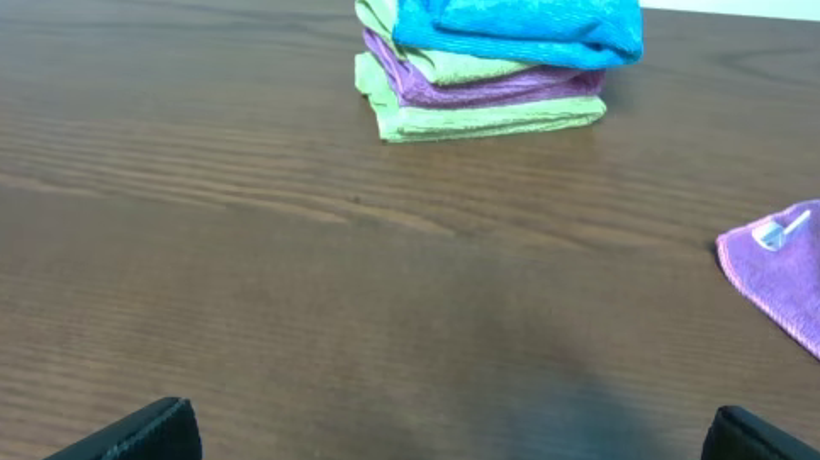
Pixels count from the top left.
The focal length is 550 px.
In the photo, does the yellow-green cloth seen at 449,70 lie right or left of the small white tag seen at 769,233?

left

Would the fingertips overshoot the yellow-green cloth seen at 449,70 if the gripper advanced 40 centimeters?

yep

